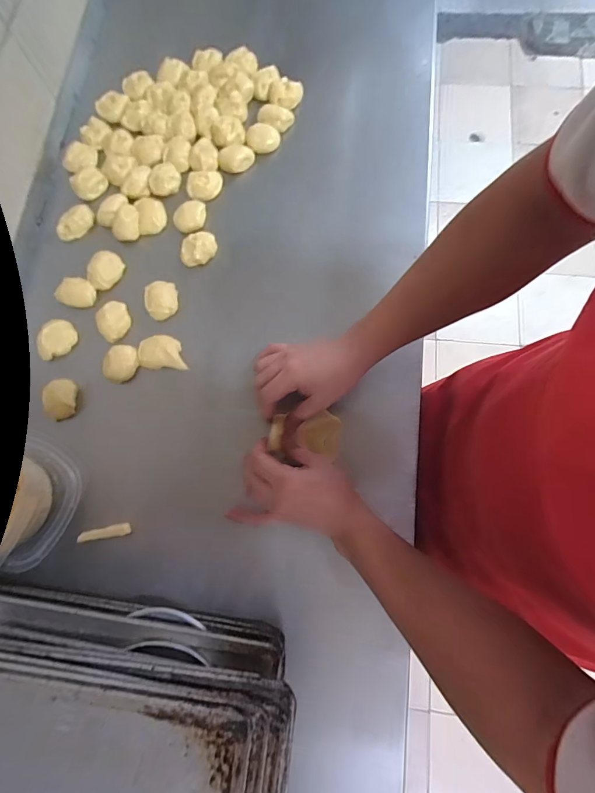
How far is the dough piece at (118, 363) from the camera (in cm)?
54.1
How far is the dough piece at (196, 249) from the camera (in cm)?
56.7
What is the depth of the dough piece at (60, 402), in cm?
52.8
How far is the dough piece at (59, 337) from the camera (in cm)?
55.2
